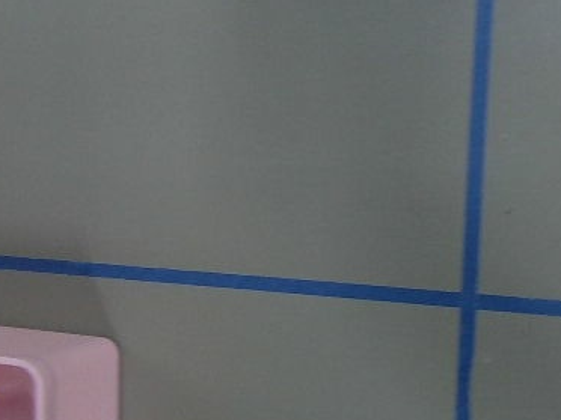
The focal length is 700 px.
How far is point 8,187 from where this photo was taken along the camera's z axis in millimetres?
511

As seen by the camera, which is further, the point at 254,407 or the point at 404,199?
the point at 254,407

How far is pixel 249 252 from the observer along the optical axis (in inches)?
18.19

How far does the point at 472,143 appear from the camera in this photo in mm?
419

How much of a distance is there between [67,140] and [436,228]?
260mm

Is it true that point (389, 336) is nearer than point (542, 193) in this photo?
No

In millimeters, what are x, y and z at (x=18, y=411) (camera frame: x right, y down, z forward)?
(-186, 145, 511)

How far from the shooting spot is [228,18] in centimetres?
46.1

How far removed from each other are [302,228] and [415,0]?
158 mm

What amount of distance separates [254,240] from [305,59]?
0.12 meters

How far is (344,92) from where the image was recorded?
440 mm

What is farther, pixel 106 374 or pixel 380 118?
pixel 106 374

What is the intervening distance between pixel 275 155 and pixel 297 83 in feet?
0.16

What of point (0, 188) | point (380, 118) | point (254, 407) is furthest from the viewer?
point (0, 188)

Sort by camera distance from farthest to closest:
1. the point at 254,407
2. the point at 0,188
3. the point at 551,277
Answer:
the point at 0,188 > the point at 254,407 > the point at 551,277

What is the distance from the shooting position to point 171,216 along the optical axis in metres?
0.48

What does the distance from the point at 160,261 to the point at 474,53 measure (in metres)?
0.24

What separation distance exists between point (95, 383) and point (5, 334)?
73 millimetres

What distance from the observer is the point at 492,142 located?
1.363ft

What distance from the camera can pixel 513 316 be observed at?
41.5 cm

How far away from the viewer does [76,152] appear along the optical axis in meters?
0.49

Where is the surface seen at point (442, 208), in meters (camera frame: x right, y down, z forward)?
(0.101, -0.001, 0.425)

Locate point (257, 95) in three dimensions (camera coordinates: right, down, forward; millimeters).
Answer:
(-15, -74, 457)
